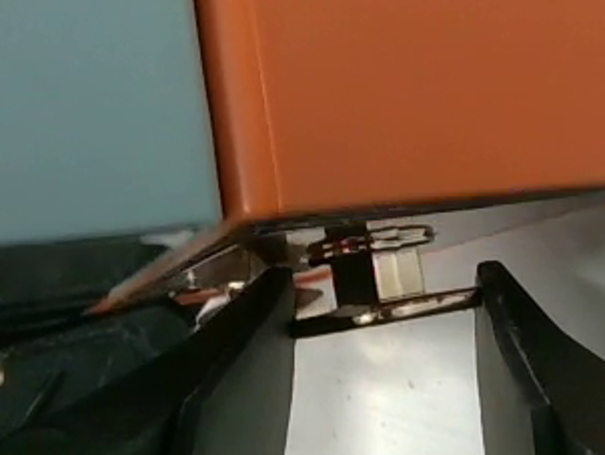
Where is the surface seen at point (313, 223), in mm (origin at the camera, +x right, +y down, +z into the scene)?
(2, -1, 101)

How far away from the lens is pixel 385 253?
0.13m

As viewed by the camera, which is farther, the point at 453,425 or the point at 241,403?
the point at 453,425

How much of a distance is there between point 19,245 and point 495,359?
2.30 inches

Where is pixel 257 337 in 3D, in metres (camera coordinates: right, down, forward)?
(-0.006, 0.015, 0.110)

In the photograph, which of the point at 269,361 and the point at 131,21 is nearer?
the point at 131,21

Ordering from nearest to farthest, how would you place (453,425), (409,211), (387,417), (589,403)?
(589,403) < (409,211) < (453,425) < (387,417)

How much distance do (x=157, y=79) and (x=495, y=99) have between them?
0.04m

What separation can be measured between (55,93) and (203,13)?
2.0 cm

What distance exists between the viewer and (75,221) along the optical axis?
0.280 feet

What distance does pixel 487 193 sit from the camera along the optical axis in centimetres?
10.3

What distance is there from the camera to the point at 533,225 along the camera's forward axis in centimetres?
16.1

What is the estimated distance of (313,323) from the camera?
0.447 ft

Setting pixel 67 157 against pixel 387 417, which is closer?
pixel 67 157

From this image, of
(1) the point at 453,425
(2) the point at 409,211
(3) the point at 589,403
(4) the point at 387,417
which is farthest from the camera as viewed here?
(4) the point at 387,417

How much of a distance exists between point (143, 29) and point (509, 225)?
0.10m

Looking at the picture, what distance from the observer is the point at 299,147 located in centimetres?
9.3

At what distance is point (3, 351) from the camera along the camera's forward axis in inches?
8.61

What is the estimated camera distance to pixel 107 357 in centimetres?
22.1

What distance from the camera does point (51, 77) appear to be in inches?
3.42

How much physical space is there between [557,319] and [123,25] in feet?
0.35

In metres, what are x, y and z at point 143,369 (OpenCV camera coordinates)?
(-0.019, 0.017, 0.099)
